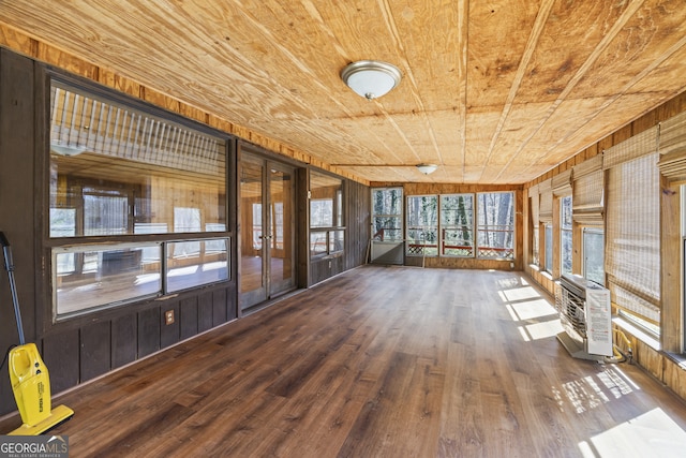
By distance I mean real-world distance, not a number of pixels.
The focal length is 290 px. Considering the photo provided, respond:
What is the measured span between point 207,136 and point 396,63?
7.38 feet

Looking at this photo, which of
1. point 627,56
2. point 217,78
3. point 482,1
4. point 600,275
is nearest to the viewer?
point 482,1

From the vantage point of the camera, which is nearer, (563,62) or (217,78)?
(563,62)

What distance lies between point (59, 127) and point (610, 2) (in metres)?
3.29

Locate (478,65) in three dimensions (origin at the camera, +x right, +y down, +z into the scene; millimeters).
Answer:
(879, -1056, 1898)

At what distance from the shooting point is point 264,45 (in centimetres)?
178

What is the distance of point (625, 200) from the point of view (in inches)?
109

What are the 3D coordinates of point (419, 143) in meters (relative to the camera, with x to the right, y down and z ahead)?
(1.00, -1.12, 3.84)

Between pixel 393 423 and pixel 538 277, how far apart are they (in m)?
5.41

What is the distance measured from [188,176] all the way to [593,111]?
3.82 metres

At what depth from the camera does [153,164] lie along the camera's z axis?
2680mm

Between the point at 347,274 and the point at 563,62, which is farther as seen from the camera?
the point at 347,274

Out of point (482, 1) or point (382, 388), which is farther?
point (382, 388)

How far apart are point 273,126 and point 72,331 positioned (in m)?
2.59

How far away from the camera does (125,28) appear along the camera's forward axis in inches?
65.2

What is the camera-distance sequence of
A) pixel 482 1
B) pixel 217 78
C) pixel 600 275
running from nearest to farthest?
pixel 482 1 < pixel 217 78 < pixel 600 275

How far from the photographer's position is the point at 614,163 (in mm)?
2920

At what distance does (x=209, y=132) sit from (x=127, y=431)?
8.81 ft

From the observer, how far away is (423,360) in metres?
2.59

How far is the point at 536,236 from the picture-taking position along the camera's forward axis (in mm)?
6379

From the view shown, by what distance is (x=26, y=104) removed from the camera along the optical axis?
1.85 meters

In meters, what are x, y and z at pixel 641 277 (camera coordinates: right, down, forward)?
(2.60, 0.42, 2.55)

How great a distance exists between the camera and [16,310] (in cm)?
168
